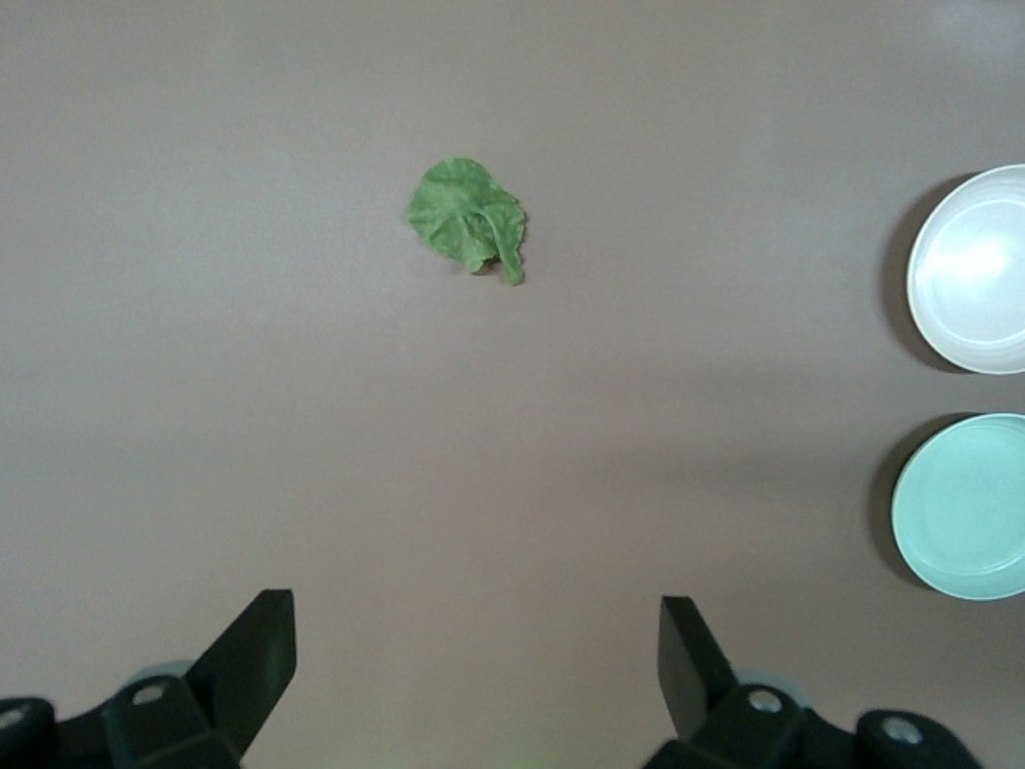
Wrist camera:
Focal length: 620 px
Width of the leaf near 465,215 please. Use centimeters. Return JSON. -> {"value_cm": 8.0}
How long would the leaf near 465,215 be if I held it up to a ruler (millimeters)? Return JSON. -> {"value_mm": 115}
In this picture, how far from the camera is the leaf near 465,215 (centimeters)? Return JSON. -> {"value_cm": 59.5}
